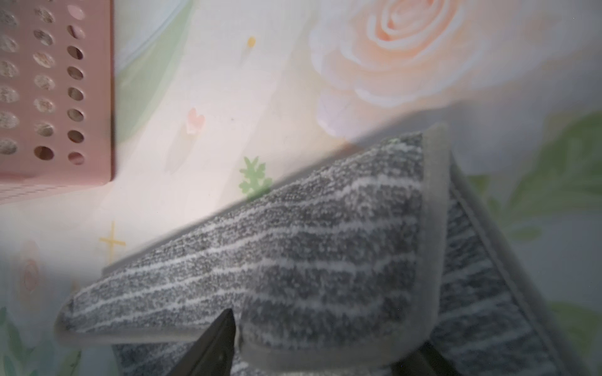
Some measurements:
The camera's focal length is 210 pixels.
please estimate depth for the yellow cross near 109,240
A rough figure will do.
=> 171mm.
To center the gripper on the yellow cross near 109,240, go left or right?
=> Left.
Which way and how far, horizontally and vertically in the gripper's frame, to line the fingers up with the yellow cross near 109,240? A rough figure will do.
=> 158mm left, then 21mm down.
